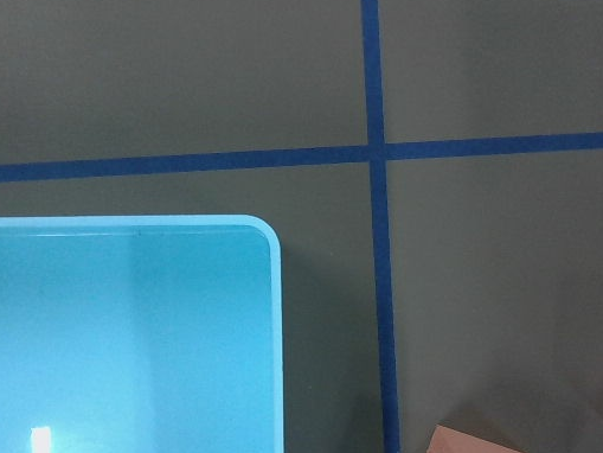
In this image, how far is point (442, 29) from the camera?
32.8cm

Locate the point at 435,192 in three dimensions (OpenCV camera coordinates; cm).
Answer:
(8.1, -2.1, 33.1)

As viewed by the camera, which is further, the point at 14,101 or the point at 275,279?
the point at 14,101

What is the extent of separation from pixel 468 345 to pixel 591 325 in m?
0.079

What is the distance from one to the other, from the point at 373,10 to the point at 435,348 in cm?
20.6

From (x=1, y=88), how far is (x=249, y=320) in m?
0.198

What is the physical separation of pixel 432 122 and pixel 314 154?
7.4 cm

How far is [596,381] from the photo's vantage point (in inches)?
13.11

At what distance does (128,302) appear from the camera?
0.332m

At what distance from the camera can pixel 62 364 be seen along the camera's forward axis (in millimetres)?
333

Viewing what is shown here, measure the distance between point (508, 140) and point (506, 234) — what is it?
5.7 centimetres

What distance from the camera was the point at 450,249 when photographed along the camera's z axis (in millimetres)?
332

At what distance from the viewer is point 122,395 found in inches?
13.09

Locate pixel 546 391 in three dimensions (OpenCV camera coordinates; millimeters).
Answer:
(154, 104, 334)

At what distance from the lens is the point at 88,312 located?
0.332m

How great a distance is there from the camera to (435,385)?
335 millimetres

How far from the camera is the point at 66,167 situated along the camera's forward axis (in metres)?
0.334

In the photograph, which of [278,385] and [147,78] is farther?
[147,78]

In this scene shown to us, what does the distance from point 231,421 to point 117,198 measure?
150mm

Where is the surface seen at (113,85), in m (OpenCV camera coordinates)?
(-0.110, -0.082, 0.331)
